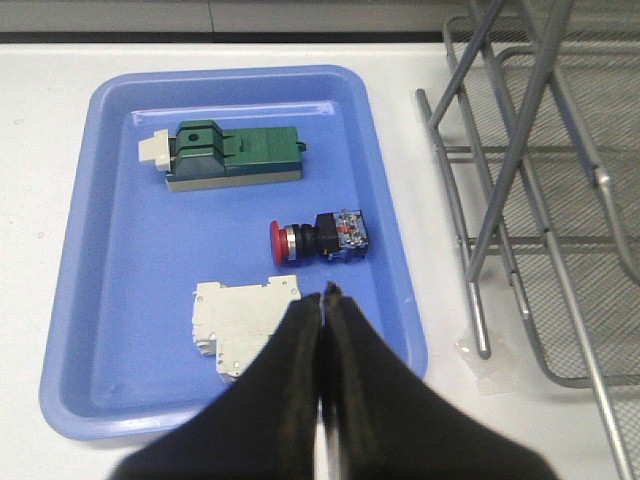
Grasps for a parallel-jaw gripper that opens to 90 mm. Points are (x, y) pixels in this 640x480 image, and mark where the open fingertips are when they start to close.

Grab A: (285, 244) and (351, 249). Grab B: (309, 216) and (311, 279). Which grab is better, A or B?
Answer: B

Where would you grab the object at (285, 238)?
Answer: [[312, 218], [325, 276]]

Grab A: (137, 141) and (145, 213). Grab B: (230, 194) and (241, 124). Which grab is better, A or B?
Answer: B

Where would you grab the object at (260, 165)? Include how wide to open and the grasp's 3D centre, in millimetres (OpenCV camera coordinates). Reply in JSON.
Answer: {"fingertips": [[221, 125], [233, 195]], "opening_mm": 81, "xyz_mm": [-84, -53, 441]}

